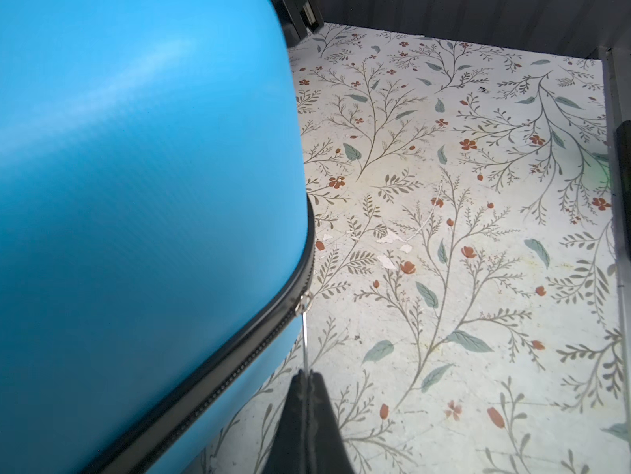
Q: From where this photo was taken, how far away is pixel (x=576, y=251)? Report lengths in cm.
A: About 24 centimeters
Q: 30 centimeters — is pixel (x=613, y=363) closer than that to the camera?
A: Yes
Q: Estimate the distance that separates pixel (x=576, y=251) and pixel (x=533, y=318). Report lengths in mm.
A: About 82 millimeters
